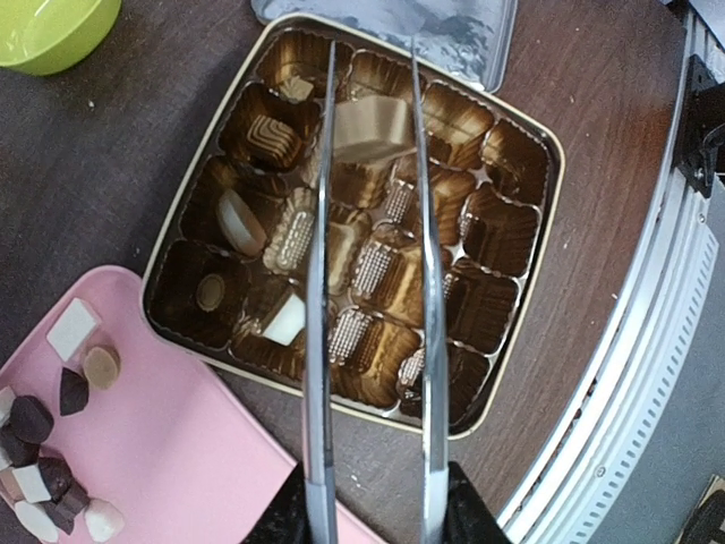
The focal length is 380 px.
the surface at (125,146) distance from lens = 198 millimeters
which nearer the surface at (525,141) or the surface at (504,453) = The surface at (525,141)
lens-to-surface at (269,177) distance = 191 millimeters
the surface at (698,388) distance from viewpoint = 296 millimeters
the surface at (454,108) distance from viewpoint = 194 millimeters
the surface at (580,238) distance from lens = 262 millimeters
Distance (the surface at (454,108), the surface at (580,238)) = 147 millimeters
